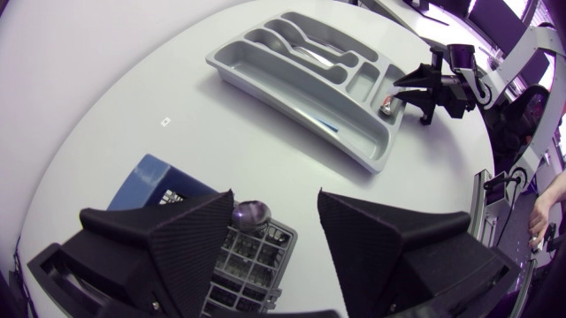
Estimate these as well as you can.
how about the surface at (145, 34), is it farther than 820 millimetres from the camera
no

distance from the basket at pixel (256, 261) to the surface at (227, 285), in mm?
31 millimetres

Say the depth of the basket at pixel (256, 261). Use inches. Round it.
5 inches

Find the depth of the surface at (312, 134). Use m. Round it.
0.32 metres

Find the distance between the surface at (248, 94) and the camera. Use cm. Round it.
36 centimetres

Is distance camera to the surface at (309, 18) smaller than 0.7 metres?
yes

